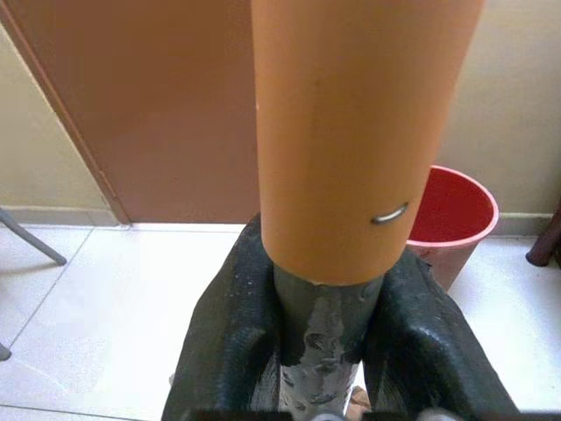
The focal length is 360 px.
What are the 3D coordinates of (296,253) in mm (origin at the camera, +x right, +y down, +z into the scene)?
(2, 7, 57)

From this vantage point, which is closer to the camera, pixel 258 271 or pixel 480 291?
pixel 258 271

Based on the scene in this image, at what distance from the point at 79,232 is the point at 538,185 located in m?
1.403

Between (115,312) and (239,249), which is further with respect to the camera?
(115,312)

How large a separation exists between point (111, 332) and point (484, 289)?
97.5 cm

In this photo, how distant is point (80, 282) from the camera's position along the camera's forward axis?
1054mm

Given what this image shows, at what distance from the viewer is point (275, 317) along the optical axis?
63mm

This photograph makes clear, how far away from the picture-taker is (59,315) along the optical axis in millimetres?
980

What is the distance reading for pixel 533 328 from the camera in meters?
0.838

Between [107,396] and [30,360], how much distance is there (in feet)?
0.831

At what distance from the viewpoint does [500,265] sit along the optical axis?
3.175 feet

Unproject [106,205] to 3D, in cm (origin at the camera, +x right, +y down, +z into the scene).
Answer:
(-58.9, -1.7, 118.8)

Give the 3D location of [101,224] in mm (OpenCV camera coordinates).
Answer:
(-627, 49, 1226)

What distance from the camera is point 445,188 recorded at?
862 millimetres

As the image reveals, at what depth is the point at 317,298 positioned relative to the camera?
6.1 centimetres

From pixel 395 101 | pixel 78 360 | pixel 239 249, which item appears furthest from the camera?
pixel 78 360

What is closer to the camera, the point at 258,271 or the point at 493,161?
the point at 258,271

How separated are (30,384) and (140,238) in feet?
1.549

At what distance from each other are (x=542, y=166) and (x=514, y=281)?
0.302m

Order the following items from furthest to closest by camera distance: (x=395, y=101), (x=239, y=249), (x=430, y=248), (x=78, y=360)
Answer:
(x=78, y=360) → (x=430, y=248) → (x=239, y=249) → (x=395, y=101)

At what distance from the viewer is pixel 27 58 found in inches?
34.23

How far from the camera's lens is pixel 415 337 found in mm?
58

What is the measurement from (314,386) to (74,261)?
123.6 cm
